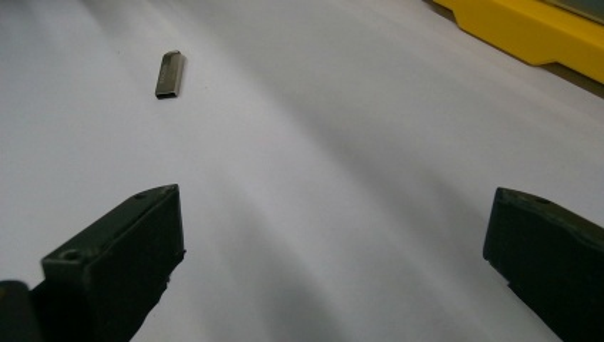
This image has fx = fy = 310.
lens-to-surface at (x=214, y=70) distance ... 19.4 cm.
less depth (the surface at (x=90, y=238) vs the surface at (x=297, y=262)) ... The surface at (x=90, y=238).
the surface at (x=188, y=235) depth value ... 13.9 cm.
